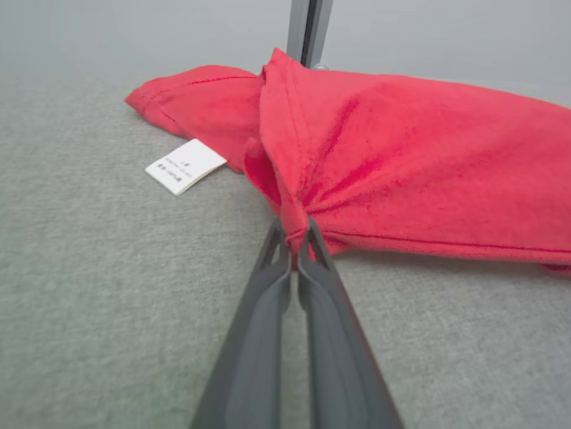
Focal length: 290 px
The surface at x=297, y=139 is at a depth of 115 millimetres.
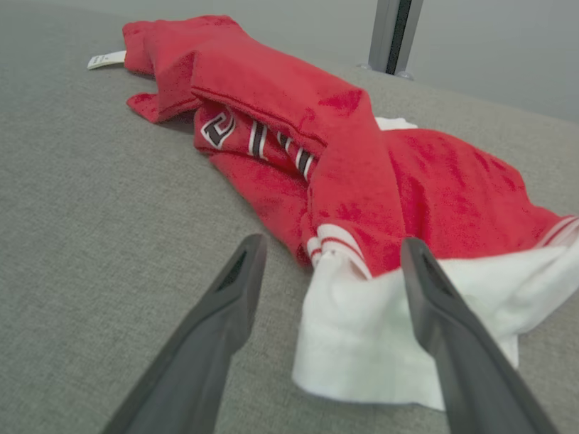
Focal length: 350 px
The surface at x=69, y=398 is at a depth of 142 millimetres.
